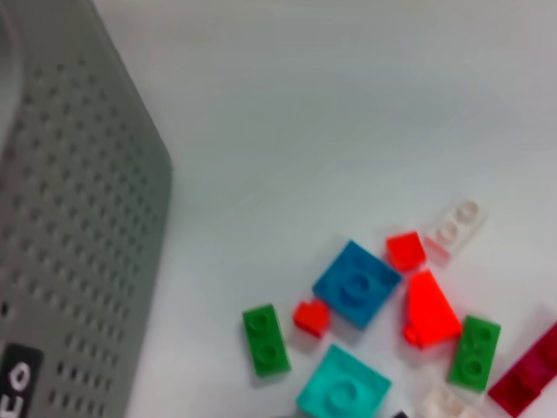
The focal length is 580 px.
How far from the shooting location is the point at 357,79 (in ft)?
1.107

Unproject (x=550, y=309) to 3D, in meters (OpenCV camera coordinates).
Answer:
(0.124, 0.046, 0.269)

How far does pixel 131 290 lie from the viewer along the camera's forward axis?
0.259 metres

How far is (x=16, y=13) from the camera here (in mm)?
164

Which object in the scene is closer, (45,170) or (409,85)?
(45,170)

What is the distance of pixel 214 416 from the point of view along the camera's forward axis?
26.8 cm

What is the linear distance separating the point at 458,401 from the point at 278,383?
0.080 meters

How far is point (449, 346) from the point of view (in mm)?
267

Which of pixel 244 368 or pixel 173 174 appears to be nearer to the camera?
pixel 244 368

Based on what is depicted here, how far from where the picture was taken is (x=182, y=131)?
1.109ft

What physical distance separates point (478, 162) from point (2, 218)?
0.230 meters

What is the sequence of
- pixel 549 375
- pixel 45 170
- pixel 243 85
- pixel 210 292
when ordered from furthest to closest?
1. pixel 243 85
2. pixel 210 292
3. pixel 549 375
4. pixel 45 170

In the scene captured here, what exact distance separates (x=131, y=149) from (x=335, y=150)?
114 mm

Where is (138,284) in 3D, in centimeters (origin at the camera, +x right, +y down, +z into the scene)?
(-6.4, 3.4, 26.7)

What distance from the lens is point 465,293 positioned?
277 mm

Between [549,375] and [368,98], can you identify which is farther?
[368,98]

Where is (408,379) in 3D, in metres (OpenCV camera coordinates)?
(0.059, 0.077, 0.264)

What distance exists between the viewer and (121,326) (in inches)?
9.87

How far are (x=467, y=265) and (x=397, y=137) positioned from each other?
7.9 centimetres

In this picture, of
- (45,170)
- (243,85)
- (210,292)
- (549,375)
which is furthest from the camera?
(243,85)

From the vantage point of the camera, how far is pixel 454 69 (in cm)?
33.1

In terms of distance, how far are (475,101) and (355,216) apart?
0.308ft

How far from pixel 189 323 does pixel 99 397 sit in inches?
2.48
